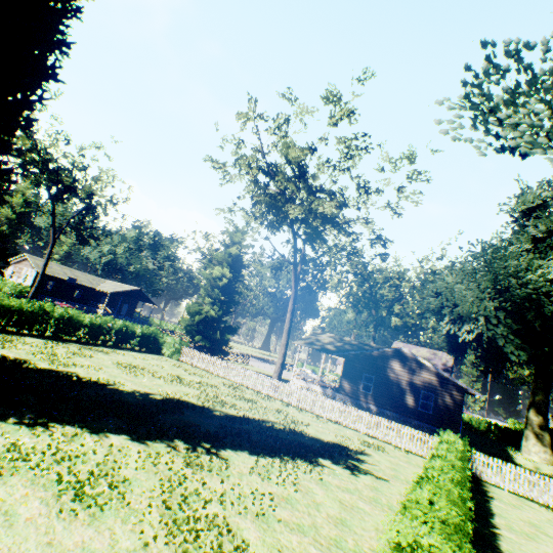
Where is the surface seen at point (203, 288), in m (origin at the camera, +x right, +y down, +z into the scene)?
(-8.43, 1.27, 37.32)

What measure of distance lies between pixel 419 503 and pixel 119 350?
81.8 feet

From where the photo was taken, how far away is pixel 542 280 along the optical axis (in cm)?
2538

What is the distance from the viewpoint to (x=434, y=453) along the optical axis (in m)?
12.8

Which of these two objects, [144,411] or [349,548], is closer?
[349,548]

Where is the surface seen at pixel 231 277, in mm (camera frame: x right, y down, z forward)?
(-5308, -15, 38460)

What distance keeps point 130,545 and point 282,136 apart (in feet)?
83.2

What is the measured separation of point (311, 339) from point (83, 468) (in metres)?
30.3

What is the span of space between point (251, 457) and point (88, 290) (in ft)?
188

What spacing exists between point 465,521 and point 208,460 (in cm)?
691

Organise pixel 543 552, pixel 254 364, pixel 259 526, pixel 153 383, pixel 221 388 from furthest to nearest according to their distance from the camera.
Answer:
pixel 254 364, pixel 221 388, pixel 153 383, pixel 543 552, pixel 259 526

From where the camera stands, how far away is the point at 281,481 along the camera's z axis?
406 inches

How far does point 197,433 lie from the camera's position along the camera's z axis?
494 inches

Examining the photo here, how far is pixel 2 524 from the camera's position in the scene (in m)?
5.45

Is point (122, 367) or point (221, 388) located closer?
point (122, 367)

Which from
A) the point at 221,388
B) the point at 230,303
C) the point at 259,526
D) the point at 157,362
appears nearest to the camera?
the point at 259,526

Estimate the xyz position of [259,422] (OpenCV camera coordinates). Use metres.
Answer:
(-0.88, 7.21, 16.70)

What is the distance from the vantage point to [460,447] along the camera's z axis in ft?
53.3

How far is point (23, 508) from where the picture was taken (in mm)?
5948

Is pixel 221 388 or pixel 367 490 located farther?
pixel 221 388

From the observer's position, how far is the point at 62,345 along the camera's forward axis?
21.6 metres

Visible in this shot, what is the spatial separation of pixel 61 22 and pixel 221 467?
1981 centimetres

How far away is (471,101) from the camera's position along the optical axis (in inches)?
452
